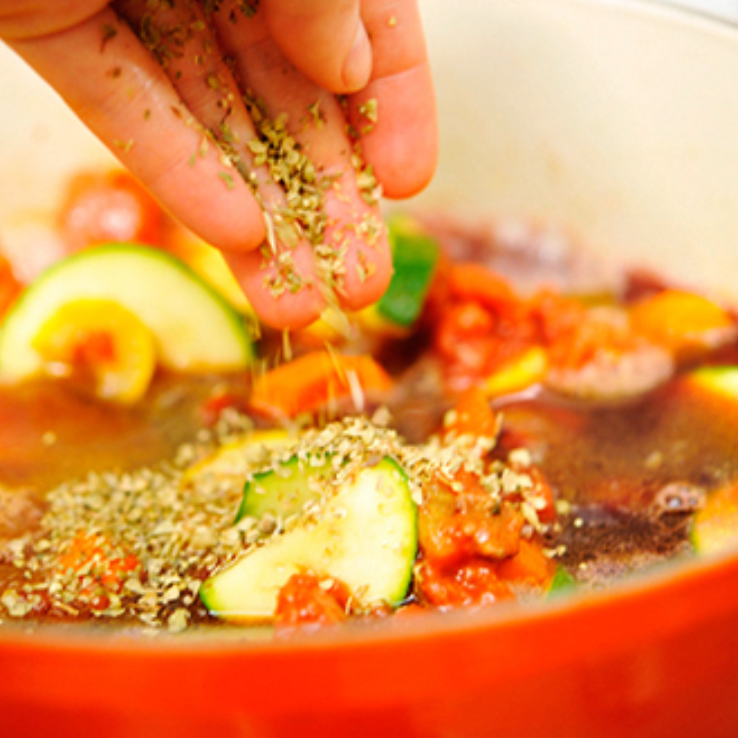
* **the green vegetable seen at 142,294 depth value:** 14.1 inches
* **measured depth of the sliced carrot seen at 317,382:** 13.7 inches
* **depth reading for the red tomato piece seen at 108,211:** 15.2 inches
